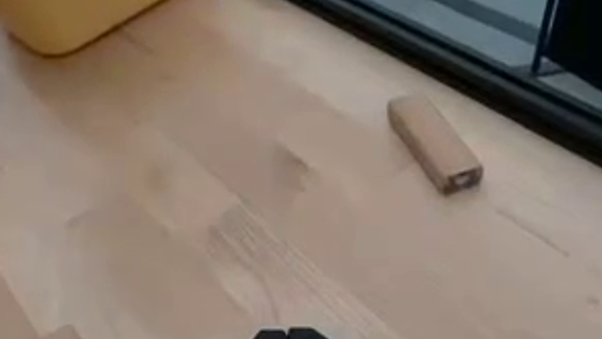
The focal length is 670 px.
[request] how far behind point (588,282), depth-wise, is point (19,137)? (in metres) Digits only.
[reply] 0.131
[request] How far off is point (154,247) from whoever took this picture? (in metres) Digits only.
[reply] 0.382
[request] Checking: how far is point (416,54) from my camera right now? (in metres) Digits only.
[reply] 0.475
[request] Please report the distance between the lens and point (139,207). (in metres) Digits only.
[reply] 0.407
